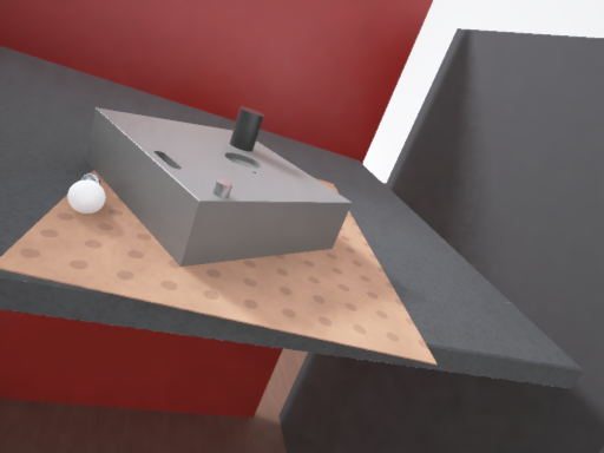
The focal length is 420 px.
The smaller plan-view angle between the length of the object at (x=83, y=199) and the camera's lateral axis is 70 deg.
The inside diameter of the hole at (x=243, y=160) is 43 mm.
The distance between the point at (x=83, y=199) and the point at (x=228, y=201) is 125 mm.
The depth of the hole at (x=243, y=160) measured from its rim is 6 mm.
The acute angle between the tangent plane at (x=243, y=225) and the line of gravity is 0 deg.
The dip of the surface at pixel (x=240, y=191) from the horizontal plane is 0 deg.
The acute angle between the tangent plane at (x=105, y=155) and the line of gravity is 0 deg.
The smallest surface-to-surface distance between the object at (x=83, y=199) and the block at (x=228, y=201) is 21 mm.
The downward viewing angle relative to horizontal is 21 deg.
